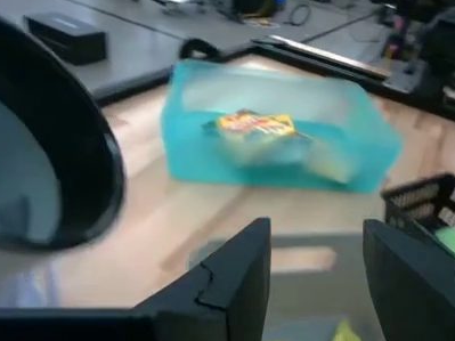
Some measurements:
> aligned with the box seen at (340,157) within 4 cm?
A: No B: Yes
A
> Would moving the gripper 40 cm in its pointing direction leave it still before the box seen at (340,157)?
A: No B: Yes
A
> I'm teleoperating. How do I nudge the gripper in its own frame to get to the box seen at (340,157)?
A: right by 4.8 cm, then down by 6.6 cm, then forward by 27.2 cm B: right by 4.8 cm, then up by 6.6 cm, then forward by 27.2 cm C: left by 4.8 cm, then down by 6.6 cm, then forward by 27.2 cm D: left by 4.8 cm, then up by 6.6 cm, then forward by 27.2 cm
A
